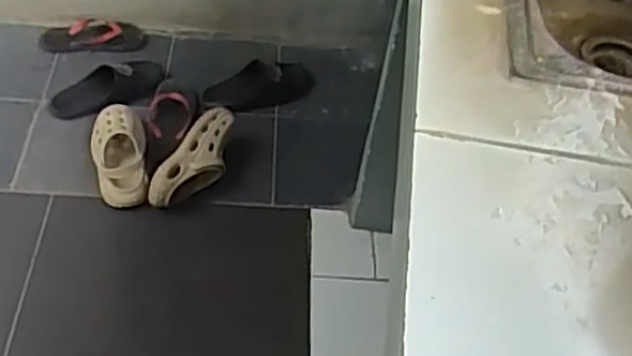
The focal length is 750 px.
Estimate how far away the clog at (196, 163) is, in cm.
173.5
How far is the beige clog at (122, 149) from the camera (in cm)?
176.9
